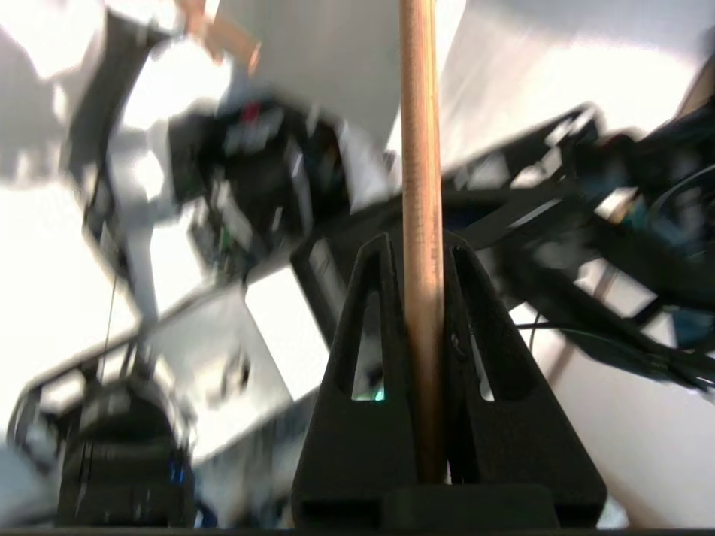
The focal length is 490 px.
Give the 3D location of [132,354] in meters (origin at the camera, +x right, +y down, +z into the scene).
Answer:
(-0.212, 0.082, 0.461)

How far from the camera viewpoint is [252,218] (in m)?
0.878

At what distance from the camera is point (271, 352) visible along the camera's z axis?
50.9 centimetres

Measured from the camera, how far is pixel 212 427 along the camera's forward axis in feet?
1.638

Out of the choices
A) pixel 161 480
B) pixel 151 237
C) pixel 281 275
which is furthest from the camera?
pixel 151 237

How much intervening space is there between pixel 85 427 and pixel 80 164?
2.171 ft

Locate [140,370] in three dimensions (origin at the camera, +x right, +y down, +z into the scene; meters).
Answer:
(-0.205, 0.097, 0.460)

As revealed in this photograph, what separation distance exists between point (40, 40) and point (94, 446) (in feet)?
2.368

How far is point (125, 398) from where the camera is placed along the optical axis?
42.7 centimetres

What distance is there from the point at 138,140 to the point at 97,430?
1.545 feet

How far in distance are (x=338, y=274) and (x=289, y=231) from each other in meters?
0.445

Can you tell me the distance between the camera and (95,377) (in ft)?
1.462

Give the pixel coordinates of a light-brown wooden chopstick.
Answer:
[419, 149]

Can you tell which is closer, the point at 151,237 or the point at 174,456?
the point at 174,456

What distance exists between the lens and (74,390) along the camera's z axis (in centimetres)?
43.9

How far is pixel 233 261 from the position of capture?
887mm

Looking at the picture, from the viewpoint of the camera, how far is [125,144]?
72.0 cm

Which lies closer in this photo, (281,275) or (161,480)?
(161,480)
